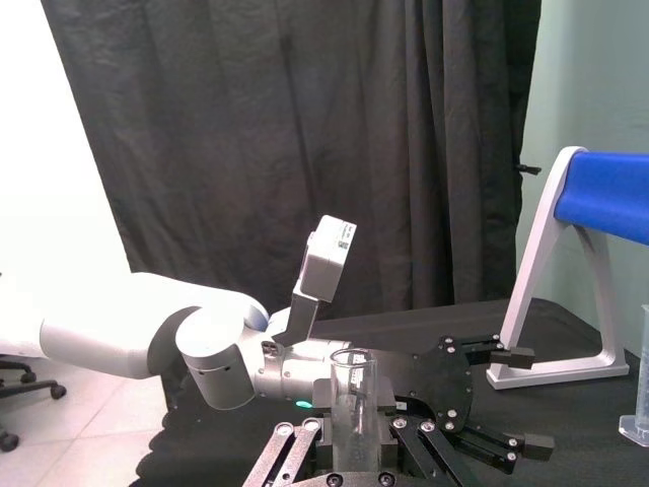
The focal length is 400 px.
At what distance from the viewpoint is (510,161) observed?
2.645ft

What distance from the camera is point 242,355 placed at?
0.34 m

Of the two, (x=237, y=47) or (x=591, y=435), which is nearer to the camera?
(x=591, y=435)

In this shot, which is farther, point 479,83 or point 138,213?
point 138,213

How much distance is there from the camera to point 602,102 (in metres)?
0.88

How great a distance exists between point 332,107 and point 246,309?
858 mm

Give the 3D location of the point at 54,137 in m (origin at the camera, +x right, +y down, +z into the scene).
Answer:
(-1.041, -0.427, 1.501)

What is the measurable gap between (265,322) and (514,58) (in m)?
0.90

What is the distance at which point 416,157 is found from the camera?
3.080 ft

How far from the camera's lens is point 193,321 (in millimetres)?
355

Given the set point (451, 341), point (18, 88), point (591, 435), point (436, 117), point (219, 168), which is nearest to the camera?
point (451, 341)

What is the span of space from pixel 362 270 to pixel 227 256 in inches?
16.80

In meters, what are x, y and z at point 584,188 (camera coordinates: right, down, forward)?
(0.252, -0.061, 0.389)

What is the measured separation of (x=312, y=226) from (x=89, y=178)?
37.79 inches

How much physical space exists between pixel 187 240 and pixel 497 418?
41.75 inches

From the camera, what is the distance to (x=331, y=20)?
1037mm

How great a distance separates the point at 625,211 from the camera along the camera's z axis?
336 mm

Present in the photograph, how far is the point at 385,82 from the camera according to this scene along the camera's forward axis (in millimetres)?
1015

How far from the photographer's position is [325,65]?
1.07 metres

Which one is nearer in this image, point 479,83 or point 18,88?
point 479,83

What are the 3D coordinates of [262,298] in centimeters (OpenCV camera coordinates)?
(-21.5, 15.8, 129.7)

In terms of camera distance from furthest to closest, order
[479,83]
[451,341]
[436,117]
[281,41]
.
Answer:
[281,41] → [436,117] → [479,83] → [451,341]

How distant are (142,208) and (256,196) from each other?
1.210 ft
